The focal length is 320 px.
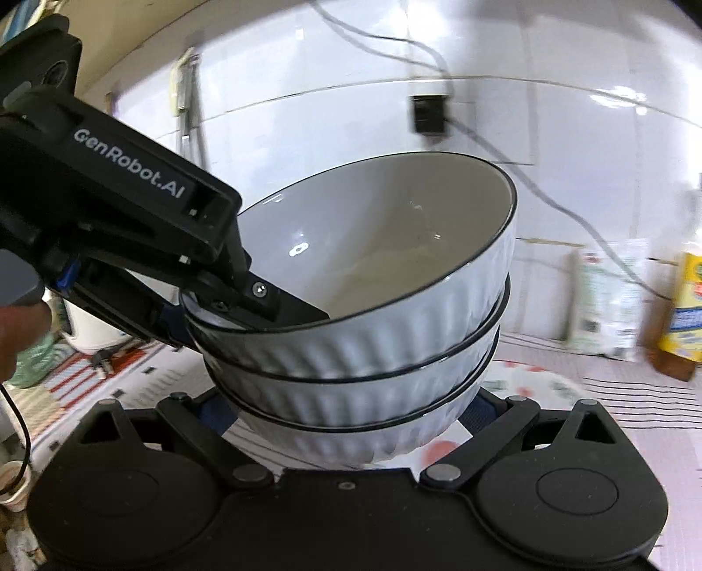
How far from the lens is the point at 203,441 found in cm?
6.4

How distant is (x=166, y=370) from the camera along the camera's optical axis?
0.402 metres

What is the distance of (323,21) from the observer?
0.341 m

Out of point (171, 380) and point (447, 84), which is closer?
point (447, 84)

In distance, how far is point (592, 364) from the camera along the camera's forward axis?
323 millimetres

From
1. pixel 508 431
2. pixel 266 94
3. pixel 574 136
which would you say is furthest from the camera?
pixel 266 94

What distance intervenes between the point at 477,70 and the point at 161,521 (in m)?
0.448

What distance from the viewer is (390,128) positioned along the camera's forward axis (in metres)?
0.384

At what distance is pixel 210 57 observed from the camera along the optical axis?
434 millimetres

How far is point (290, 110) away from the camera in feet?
1.408

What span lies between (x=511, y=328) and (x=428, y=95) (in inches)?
13.09

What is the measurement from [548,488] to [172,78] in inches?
29.24

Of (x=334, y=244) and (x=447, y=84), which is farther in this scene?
(x=447, y=84)

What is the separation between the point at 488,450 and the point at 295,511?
4.2 centimetres

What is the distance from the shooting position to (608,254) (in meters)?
0.301

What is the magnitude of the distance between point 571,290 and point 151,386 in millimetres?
577

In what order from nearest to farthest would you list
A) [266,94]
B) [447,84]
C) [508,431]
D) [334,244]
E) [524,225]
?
[508,431]
[334,244]
[447,84]
[524,225]
[266,94]

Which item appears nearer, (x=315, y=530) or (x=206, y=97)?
(x=315, y=530)

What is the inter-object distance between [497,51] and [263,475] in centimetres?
44.4

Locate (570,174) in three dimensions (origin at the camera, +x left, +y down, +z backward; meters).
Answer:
(-0.268, -0.153, -0.306)

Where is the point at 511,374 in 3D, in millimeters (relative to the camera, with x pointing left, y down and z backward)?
(-190, 85, -340)

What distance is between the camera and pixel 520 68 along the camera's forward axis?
0.272 meters

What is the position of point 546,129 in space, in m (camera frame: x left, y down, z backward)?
(-0.235, -0.204, -0.295)
